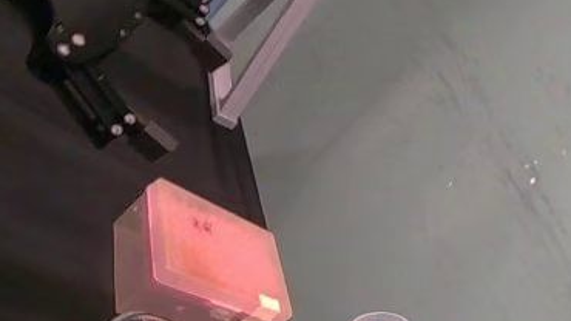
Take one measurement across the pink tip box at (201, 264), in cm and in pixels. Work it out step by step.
Real size ≈ 12.6 cm
Edge pixels: (115, 238), (286, 290)
Apparent size = sqrt((286 - 115)^2 + (290 - 238)^2) = 179 px
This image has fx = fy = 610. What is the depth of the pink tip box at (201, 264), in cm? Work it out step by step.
Depth = focal length * real size / apparent size = 610 * 12.6 / 179 = 42.9 cm
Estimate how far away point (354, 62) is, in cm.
116.0
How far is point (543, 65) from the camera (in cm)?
89.6
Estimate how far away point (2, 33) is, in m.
0.473
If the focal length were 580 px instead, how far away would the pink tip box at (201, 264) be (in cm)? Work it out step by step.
Depth = focal length * real size / apparent size = 580 * 12.6 / 179 = 40.8 cm
